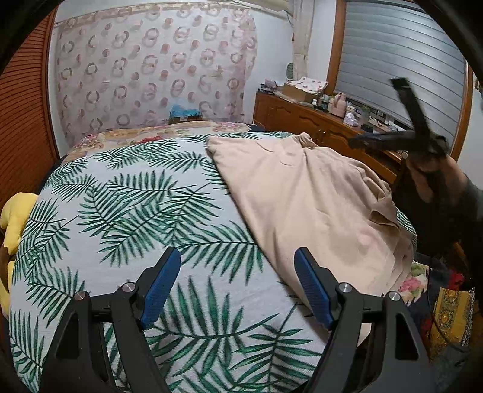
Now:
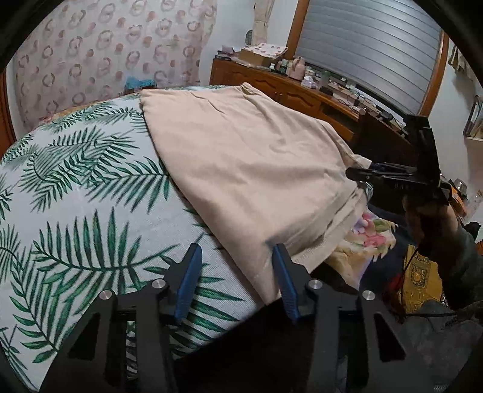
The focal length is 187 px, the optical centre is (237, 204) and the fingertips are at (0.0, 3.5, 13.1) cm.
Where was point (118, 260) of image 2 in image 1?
[222, 329]
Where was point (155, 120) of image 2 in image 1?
[231, 176]
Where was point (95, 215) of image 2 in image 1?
[190, 282]
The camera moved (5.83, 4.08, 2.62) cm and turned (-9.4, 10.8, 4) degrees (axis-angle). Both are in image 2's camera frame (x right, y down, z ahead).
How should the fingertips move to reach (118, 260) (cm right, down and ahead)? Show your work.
Same point in image 1: (222, 329)
Lens distortion: too large to triangulate
Estimated depth ≈ 11.6 cm
Right of the camera ≈ -9.0 cm
Down from the camera ≈ 4.3 cm
Offset = (right, down, depth) − fingertips = (-9.0, 4.3, 11.6) − (0.0, 3.5, 13.1) = (-9.0, 0.8, -1.5) cm
Between the fingers? no
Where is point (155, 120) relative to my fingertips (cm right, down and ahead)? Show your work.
Same point in image 1: (231, 176)
Lens distortion: too large to triangulate
Estimated depth ≈ 23.9 cm
Right of the camera ≈ -12.3 cm
Down from the camera ≈ -12.4 cm
Offset = (right, down, depth) − fingertips = (-12.3, -12.4, 23.9) − (0.0, 3.5, 13.1) = (-12.3, -15.9, 10.8) cm
Between the fingers? no
